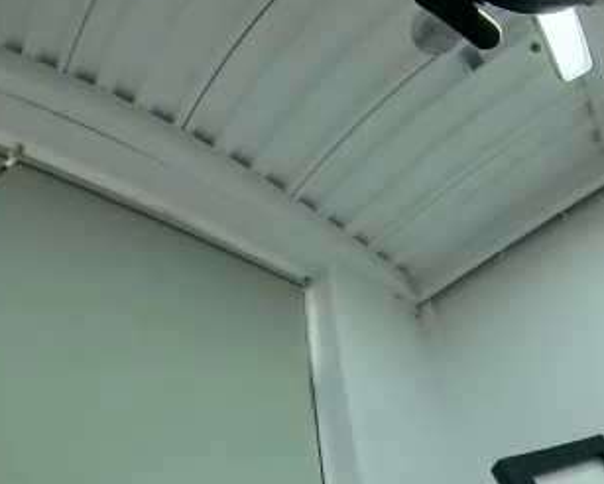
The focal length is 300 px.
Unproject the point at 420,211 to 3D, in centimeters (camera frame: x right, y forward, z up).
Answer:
(77.5, 196.7, 23.8)

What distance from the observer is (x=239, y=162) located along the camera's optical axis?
1798mm

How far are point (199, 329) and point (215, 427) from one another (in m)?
0.418

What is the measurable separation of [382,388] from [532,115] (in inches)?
71.11

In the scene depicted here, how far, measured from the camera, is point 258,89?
5.112ft

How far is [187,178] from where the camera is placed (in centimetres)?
157.4

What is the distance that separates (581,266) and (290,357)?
1851 mm

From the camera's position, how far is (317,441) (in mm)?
1111

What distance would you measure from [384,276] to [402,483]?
137.6cm

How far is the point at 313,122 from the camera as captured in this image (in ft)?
5.431

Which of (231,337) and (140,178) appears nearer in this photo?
(231,337)

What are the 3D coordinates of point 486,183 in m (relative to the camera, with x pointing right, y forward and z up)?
(1.167, 1.785, 0.458)

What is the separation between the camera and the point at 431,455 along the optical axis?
114.2 centimetres

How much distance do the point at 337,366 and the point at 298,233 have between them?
0.820 m

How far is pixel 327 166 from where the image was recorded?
1.806m

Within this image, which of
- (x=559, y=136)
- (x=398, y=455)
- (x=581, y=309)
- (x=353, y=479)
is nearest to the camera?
(x=353, y=479)

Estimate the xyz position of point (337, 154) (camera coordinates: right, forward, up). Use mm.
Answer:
(185, 1762, 500)

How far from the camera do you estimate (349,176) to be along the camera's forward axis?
6.046 feet

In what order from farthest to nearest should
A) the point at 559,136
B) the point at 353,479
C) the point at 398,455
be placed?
1. the point at 559,136
2. the point at 398,455
3. the point at 353,479

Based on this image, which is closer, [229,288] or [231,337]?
[231,337]

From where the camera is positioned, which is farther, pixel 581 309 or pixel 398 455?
pixel 581 309

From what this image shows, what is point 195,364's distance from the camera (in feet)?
3.622

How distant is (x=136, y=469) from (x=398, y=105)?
6.252ft
